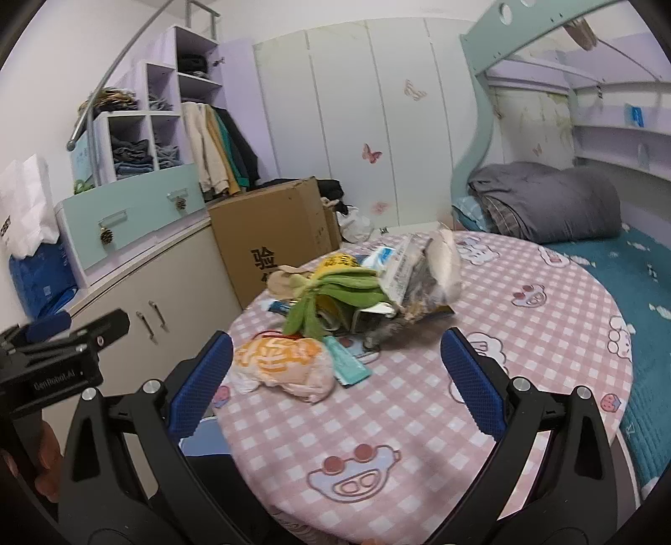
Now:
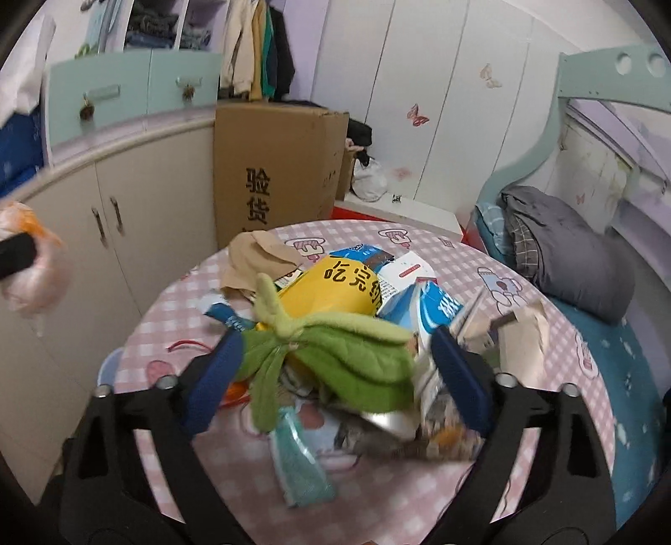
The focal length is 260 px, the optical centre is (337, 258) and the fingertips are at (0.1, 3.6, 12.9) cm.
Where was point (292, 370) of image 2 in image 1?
[324, 313]
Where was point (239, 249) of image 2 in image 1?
[274, 281]
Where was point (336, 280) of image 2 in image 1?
[331, 265]
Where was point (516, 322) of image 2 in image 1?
[433, 241]
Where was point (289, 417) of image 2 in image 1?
[331, 338]
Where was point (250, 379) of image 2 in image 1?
[302, 328]
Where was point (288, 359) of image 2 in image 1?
[318, 303]
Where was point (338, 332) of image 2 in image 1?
[335, 275]
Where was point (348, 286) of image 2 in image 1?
[338, 264]
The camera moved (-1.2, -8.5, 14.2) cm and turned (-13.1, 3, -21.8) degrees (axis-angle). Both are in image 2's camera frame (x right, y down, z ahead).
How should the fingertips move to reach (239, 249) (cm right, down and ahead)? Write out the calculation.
In image 1: (274, 281)
Lens distortion: small
Without the rotation = (274, 281) rotated by (13.1, -3, 21.8) degrees = (266, 194)
Parallax in y = 194 - 249 = -55 px
Pixels from centre = 194 - 258 = -64 px
Depth = (focal length * move down - pixels from centre * move ahead) / parallax = (260 * (-8.5) - (-64) * 14.2) / (-55) = (-2210 - (-908.8)) / (-55) = -1301.2 / (-55) = 23.7 cm
Right of the camera ~ -9.3 cm
Down from the camera ~ -0.9 cm
Offset = (right, down, depth) - fingertips = (-9.3, -0.9, 23.7) - (0.1, 3.6, 12.9) = (-9.4, -4.5, 10.8) cm
Between the fingers? no
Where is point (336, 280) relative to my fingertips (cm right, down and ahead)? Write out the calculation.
In image 1: (331, 265)
Lens distortion: small
Without the rotation = (331, 265) rotated by (13.1, -3, 21.8) degrees = (327, 201)
Parallax in y = 201 - 280 = -79 px
Pixels from centre = 201 - 258 = -57 px
Depth = (focal length * move down - pixels from centre * move ahead) / parallax = (260 * (-8.5) - (-57) * 14.2) / (-79) = (-2210 - (-809.4)) / (-79) = -1400.6 / (-79) = 17.7 cm
Right of the camera = (x - centre x) * depth / focal length = (336 - 337) * 17.7 / 260 = -0.1 cm
Down from the camera = (y - centre y) * depth / focal length = (280 - 258) * 17.7 / 260 = 1.5 cm
Offset = (right, down, depth) - fingertips = (-0.1, 1.5, 17.7) - (0.1, 3.6, 12.9) = (-0.2, -2.1, 4.8) cm
Between the fingers? no
